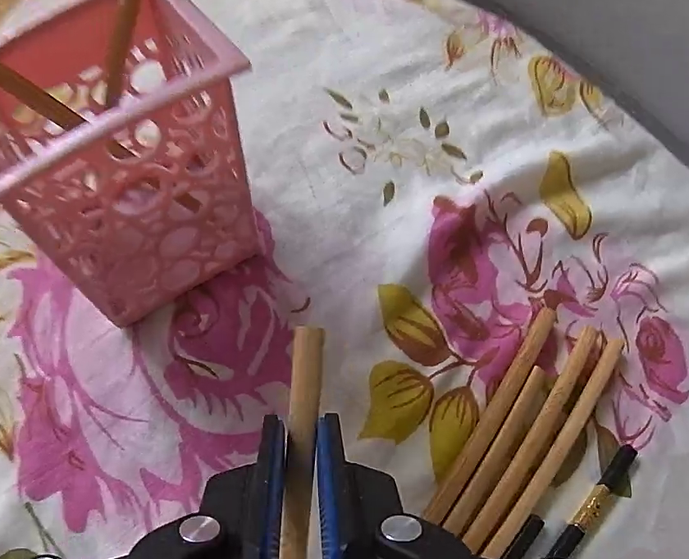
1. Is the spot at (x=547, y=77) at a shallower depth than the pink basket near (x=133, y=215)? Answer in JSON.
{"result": false}
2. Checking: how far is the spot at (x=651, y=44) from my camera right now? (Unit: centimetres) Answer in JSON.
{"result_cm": 52.9}
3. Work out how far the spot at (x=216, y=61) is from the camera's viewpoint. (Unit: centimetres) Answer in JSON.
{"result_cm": 12.1}
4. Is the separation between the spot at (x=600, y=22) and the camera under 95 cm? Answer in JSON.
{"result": true}
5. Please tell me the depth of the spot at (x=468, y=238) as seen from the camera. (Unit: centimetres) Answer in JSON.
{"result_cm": 21.8}
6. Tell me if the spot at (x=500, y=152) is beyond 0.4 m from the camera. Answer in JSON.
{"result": false}
